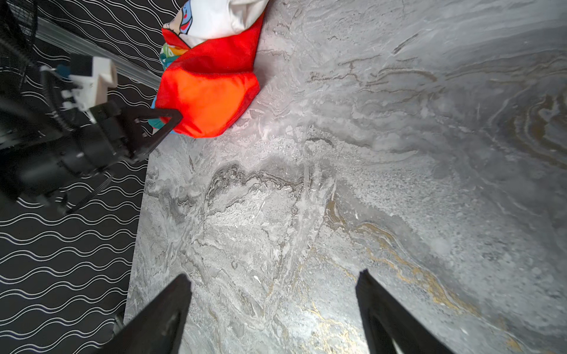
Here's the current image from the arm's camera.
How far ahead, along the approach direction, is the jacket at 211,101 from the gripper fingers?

Looks like 26.6 centimeters.

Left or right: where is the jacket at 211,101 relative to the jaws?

Going by the photo, left.

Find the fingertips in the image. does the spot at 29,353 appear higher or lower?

In the image, the spot at 29,353 appears lower than the fingertips.

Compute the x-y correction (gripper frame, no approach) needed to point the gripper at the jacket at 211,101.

It's 9.3 centimeters to the left and 3.9 centimeters up in the gripper's frame.

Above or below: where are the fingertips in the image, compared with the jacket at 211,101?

In the image, the fingertips are below the jacket at 211,101.

